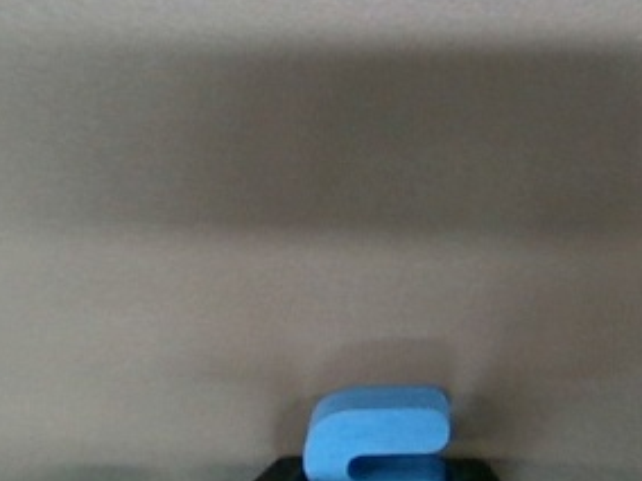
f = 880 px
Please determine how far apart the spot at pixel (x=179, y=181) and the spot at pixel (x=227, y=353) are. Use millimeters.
~30 millimeters
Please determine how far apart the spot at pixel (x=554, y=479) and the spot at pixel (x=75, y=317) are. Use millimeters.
~85 millimeters
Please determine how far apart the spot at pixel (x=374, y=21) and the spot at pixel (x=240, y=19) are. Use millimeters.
~20 millimeters
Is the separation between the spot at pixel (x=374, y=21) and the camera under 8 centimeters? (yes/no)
No
